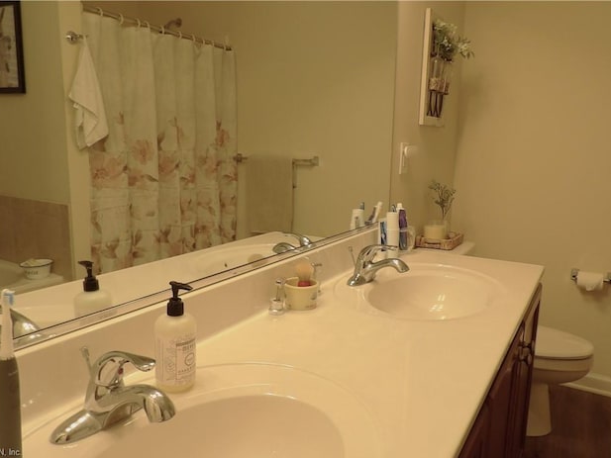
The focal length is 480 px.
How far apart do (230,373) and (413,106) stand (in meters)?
1.55

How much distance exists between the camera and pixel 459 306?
5.28 feet

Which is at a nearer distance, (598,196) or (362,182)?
(362,182)

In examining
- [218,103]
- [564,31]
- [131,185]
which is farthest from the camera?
[564,31]

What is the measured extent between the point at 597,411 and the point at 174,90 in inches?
99.1

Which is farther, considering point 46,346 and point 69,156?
point 69,156

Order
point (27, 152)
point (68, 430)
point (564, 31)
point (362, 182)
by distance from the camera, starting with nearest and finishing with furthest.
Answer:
point (68, 430)
point (27, 152)
point (362, 182)
point (564, 31)

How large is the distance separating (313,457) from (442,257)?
128 cm

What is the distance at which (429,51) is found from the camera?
6.80 feet

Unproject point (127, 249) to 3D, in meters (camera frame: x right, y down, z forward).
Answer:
(-0.36, 0.04, 0.97)

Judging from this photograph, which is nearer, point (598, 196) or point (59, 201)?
point (59, 201)

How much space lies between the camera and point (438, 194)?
2511 mm

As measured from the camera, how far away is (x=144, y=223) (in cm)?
102

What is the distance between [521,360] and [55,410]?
1.26 m

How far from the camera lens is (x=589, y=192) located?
2.43 meters

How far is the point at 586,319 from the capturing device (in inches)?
99.7

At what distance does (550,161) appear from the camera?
8.27 ft

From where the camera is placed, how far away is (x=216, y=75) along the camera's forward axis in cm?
120

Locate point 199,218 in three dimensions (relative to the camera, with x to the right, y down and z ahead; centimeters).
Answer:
(-26, -3, 115)

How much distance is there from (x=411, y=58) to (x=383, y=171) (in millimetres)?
496

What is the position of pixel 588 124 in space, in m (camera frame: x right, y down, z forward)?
(1.41, -0.52, 2.39)

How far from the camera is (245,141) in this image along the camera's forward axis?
1.28 meters

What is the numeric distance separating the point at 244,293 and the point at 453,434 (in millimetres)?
587
